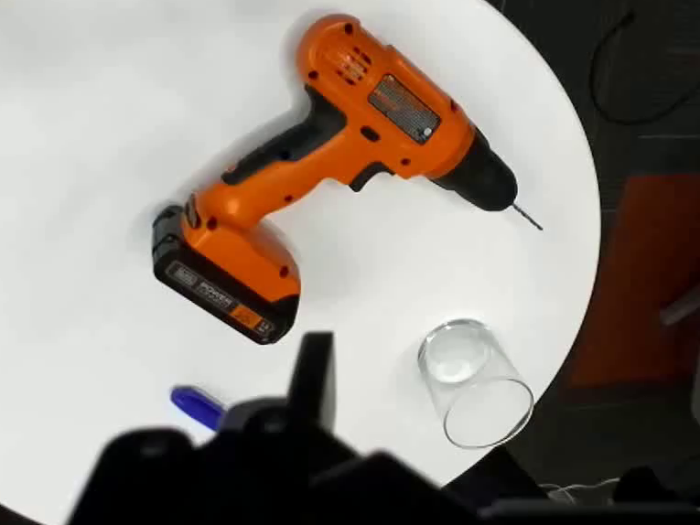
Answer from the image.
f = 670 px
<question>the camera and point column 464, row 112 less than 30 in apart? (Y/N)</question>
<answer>Y.</answer>
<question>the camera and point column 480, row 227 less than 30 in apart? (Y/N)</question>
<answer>Y.</answer>
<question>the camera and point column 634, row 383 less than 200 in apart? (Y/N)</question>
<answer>Y.</answer>
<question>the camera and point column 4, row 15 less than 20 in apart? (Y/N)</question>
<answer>Y.</answer>
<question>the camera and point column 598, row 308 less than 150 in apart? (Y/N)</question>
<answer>Y.</answer>
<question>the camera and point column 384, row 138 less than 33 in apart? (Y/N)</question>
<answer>Y.</answer>
